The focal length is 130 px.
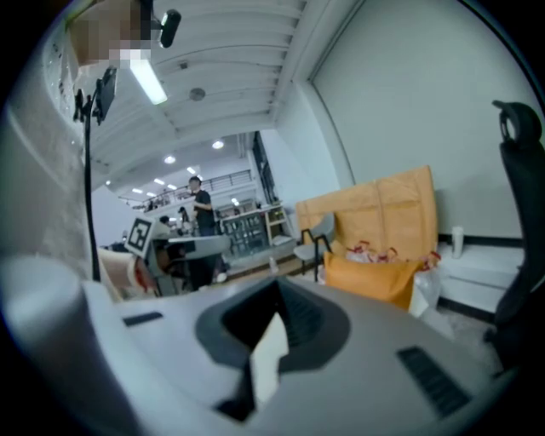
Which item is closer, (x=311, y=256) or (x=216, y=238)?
(x=216, y=238)

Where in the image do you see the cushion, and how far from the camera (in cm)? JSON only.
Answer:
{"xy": [380, 276], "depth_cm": 30.3}

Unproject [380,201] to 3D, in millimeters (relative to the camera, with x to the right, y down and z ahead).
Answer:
(802, -99, 822)

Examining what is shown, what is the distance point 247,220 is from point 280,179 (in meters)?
1.29

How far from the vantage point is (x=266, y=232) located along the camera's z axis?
261.9 centimetres

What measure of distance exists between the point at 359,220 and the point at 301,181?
1.21m

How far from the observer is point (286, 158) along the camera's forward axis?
2.39 meters

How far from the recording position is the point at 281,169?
282.4 centimetres

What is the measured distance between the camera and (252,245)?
9.336 feet

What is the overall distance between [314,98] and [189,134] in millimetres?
2201

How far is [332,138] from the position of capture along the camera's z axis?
1.28 m

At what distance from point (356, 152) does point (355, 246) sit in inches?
37.68

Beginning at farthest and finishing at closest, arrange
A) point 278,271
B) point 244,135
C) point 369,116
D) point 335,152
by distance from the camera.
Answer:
point 244,135 → point 278,271 → point 335,152 → point 369,116

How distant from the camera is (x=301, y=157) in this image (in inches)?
73.68

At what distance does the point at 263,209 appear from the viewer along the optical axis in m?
2.49

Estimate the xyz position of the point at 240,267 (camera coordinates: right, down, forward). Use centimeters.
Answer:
(-57.8, 87.7, 196.4)

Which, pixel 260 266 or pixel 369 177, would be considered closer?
pixel 369 177

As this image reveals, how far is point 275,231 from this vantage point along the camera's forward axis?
3.54 meters
